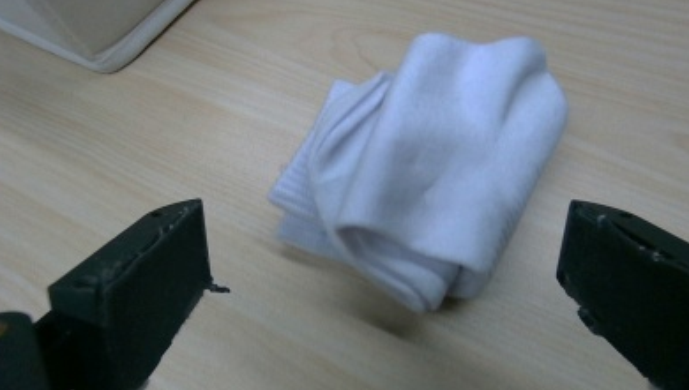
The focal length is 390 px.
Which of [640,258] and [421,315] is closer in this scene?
[640,258]

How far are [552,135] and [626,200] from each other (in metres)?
0.048

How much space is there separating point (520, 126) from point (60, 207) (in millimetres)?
201

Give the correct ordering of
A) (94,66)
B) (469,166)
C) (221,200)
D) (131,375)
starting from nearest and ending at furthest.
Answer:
(131,375), (469,166), (221,200), (94,66)

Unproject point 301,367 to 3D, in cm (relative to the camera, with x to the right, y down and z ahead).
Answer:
(-1.5, 6.2, 13.9)

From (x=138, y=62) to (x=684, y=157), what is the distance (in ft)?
0.897

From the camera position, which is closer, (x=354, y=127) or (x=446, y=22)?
(x=354, y=127)

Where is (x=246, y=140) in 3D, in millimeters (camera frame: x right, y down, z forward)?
(-47, -26, 185)

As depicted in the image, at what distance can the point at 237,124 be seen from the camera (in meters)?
0.190

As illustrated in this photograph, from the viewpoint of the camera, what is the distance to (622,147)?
0.545 feet

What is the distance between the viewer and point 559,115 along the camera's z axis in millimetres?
144

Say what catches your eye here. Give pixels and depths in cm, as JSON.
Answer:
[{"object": "sock", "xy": [435, 156], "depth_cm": 12.8}, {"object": "box", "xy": [89, 15], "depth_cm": 19.0}]

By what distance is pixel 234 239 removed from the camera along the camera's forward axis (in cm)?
16.3

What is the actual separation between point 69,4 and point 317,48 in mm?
119

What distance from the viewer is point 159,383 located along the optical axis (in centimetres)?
14.0

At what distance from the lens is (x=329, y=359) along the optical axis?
13.9cm

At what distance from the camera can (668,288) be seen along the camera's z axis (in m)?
0.063

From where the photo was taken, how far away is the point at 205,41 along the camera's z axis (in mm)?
218
